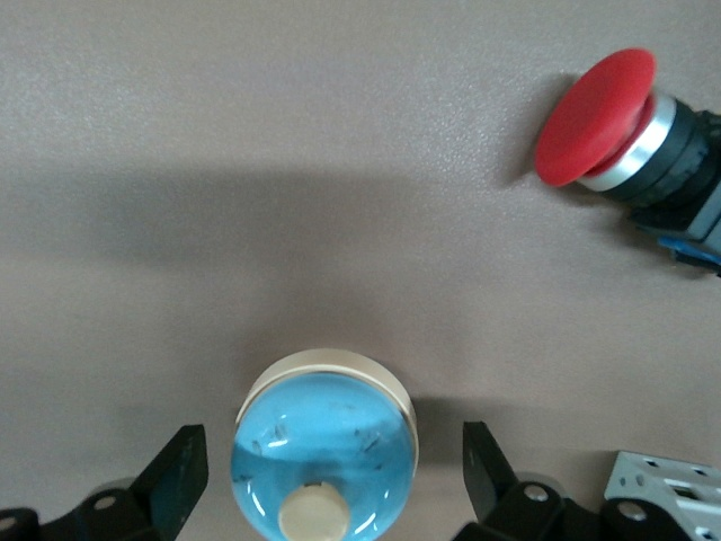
<question>If the image were flipped vertically, which would be further left, the red push button at (608, 129) or the blue bell at (325, 445)?
[A] the blue bell [B] the red push button</question>
<answer>[A] the blue bell</answer>
<question>Viewing this image upside down (turned, not mirrored), which side of the red push button at (608, 129) is the blue bell at (325, 445) on, right or left?
[A] left [B] right</question>
<answer>[B] right</answer>
